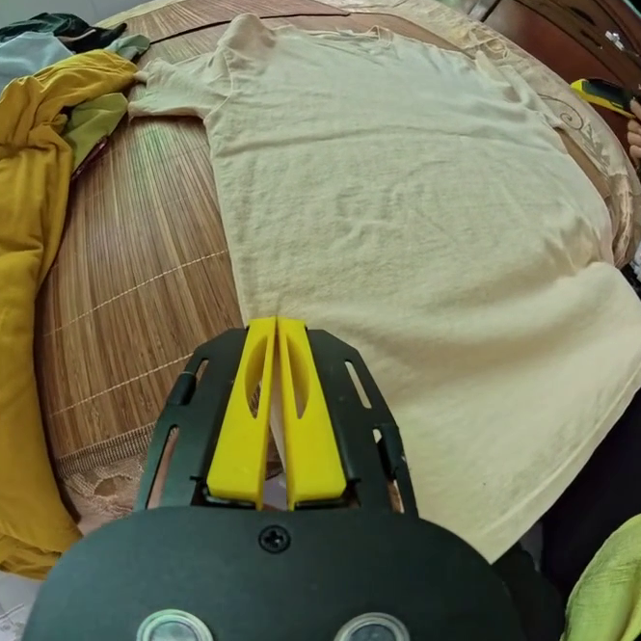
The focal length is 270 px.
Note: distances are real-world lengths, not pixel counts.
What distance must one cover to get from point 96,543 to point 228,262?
236mm

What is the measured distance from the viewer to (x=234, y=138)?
0.967 ft

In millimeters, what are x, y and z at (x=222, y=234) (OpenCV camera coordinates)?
(-96, -87, 251)

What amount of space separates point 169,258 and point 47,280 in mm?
176

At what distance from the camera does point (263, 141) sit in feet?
0.973

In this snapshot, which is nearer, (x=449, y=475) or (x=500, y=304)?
(x=449, y=475)

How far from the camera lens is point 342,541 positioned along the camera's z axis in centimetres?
4.6

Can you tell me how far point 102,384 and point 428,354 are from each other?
0.298m

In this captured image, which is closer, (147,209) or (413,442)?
(413,442)

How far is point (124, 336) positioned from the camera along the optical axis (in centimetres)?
20.8

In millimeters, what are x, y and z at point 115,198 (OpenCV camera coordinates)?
(-253, -160, 259)

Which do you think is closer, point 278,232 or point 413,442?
point 413,442

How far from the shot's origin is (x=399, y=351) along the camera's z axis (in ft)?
0.756

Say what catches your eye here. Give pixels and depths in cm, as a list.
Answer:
- beige t-shirt (406, 242): 26.7 cm

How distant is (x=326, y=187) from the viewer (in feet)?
0.915

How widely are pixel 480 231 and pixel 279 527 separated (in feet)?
1.133

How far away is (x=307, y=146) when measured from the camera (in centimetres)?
30.0

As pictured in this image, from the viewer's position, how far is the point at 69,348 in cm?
19.6
